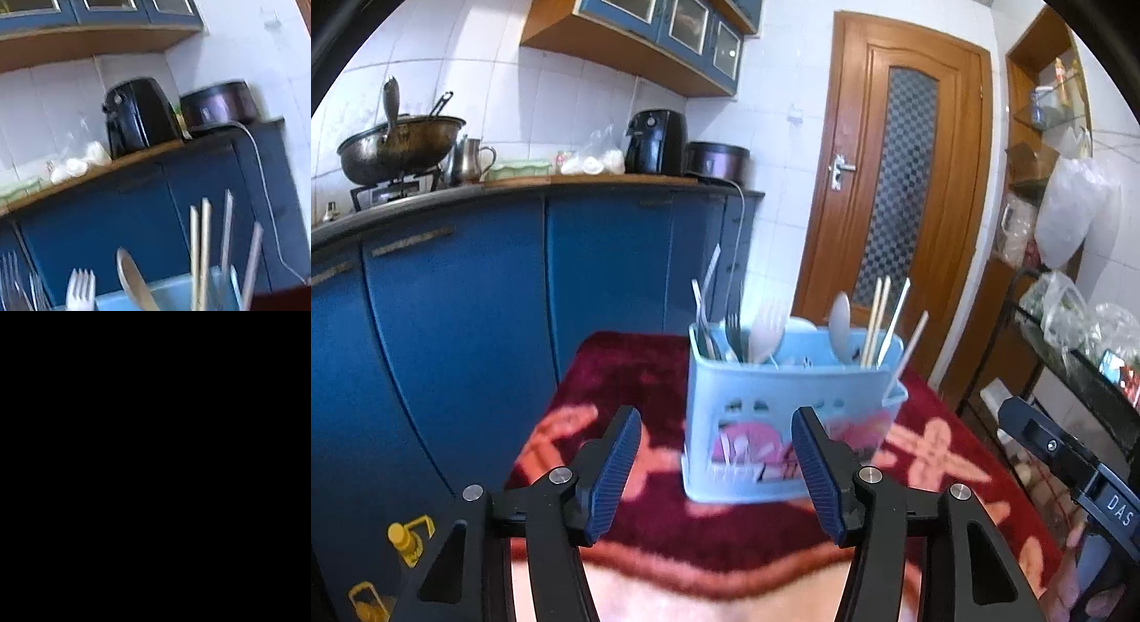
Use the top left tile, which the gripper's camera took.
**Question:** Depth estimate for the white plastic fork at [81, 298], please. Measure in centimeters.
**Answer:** ~27.9 cm.

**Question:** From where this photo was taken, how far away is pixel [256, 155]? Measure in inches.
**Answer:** ~55.5 in.

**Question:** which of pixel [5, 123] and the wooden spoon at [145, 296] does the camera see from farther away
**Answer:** Pixel [5, 123].

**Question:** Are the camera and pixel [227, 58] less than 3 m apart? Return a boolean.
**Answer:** True

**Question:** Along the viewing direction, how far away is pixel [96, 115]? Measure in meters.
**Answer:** ~1.393 m.

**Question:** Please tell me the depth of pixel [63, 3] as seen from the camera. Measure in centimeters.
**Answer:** ~122.1 cm.

